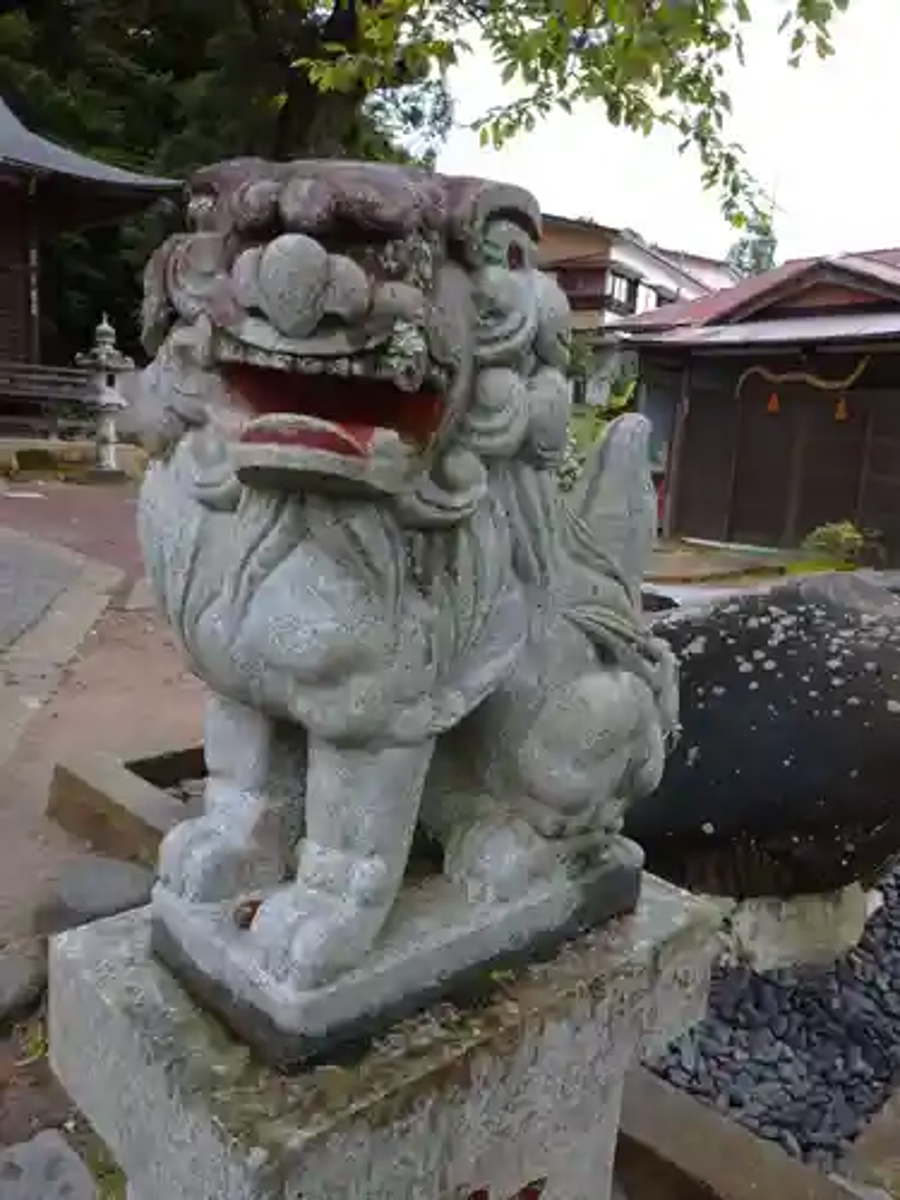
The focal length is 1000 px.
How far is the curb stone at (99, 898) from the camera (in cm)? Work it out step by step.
Edge pixels: (33, 912), (153, 875)
True size ≈ 27.4 cm
Size in pixels = sqrt((153 - 33)^2 + (912 - 875)^2) = 126 px
Distance = focal length * true size / size in pixels = 1000 * 27.4 / 126 = 217.5 cm
